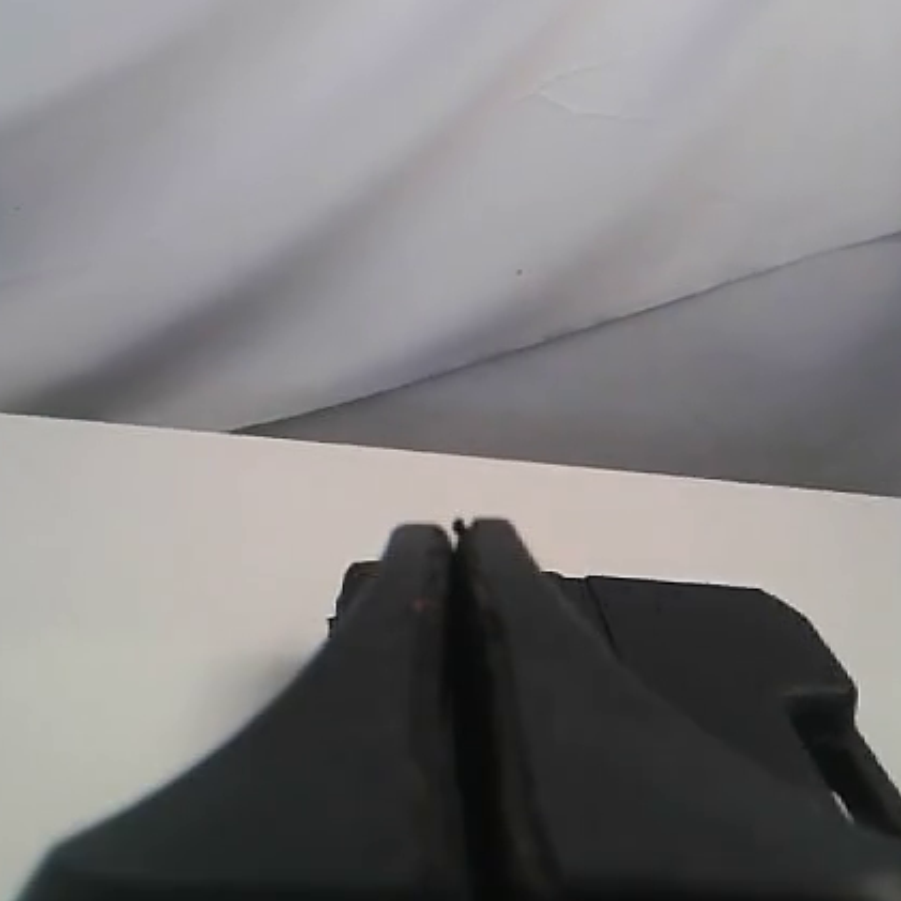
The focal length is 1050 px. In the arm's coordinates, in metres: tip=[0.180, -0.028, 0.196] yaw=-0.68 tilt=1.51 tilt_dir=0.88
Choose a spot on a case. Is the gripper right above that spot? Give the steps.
Case: at (705, 664)
Going straight down, the gripper lands: below the picture
Error right in the picture ≈ 0.139 m
Error up in the picture ≈ 0.253 m
Picture right, in the arm's axes = (cos(yaw), sin(yaw)) = (cos(-0.68), sin(-0.68)) = (0.778, -0.629)
Picture up, in the arm's axes = (-sin(yaw), cos(yaw)) = (0.629, 0.778)
Move = error right × picture right + error up × picture up = 0.139 × (0.778, -0.629) + 0.253 × (0.629, 0.778) = (0.267, 0.109) m
Target = tip + move = (0.180, -0.028) + (0.267, 0.109) = (0.447, 0.081) m
Length of the move = √(0.267² + 0.109²) = 0.288 m
Lined up (within 0.02 m)? 0.288 ≥ 0.02, so no
